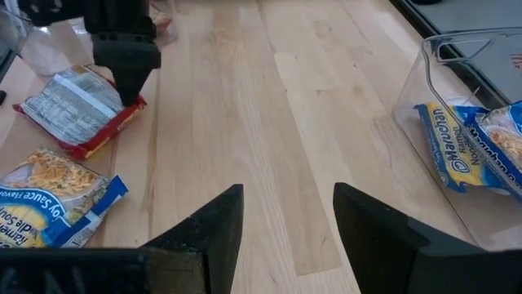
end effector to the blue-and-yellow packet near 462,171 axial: 168 millimeters.
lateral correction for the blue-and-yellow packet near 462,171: Right.
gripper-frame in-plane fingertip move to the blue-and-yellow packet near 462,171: Right: 212 millimeters / down: 70 millimeters.
